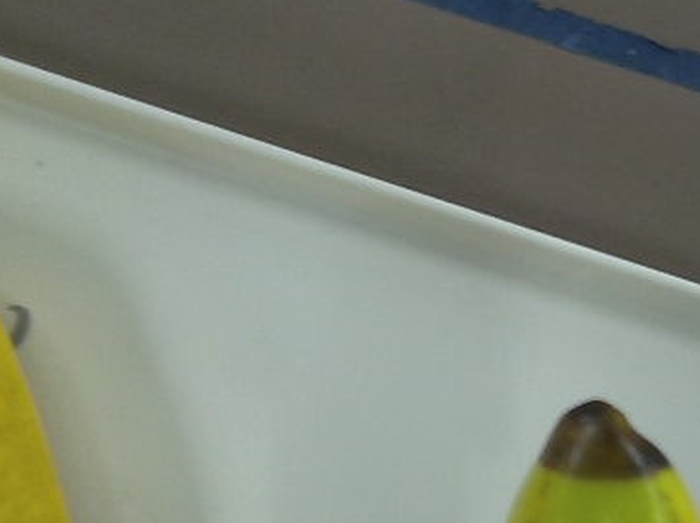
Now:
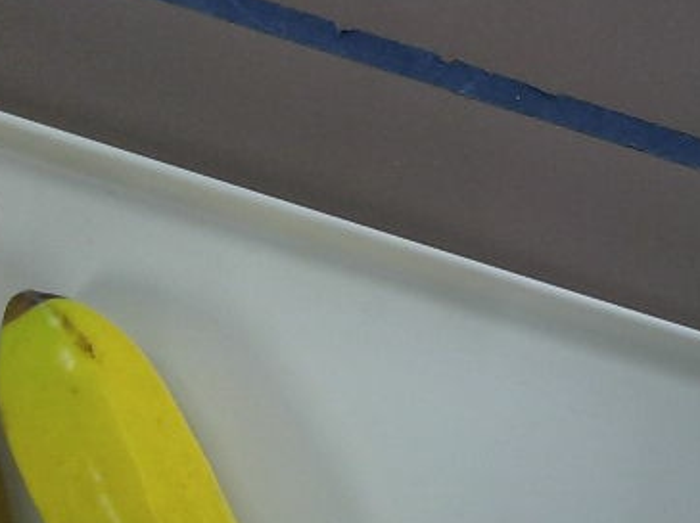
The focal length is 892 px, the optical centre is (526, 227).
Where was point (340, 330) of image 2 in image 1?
[426, 326]
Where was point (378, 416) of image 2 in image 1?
[471, 427]
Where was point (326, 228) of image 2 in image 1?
[411, 207]
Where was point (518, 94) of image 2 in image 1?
[633, 49]
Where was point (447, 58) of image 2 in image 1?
[549, 6]
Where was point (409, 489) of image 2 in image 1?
[507, 513]
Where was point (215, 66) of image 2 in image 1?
[280, 15]
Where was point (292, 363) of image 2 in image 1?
[371, 363]
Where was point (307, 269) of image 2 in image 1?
[388, 254]
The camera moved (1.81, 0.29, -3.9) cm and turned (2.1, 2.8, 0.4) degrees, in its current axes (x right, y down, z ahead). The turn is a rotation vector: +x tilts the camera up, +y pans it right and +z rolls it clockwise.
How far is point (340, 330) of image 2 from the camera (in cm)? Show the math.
In image 1: (426, 326)
Lens distortion: small
Corrected for the turn = (426, 326) rotated by (-2.1, -2.8, -0.4) degrees = (382, 361)
Shift in x = 382 - 340 = 42 px
Pixels from centre = 382 - 526 = -144 px
Depth = (focal length * move right - pixels from centre * move ahead) / shift = (892 * 1.81 - (-144) * (-3.9)) / 42 = (1614.52 - 561.6) / 42 = 1052.92 / 42 = 25.1 cm
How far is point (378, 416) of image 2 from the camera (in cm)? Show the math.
In image 1: (471, 427)
Lens distortion: small
Corrected for the turn = (471, 427) rotated by (-2.1, -2.8, -0.4) degrees = (428, 463)
Shift in x = 428 - 378 = 50 px
Pixels from centre = 428 - 526 = -98 px
Depth = (focal length * move right - pixels from centre * move ahead) / shift = (892 * 1.81 - (-98) * (-3.9)) / 50 = (1614.52 - 382.2) / 50 = 1232.32 / 50 = 24.6 cm
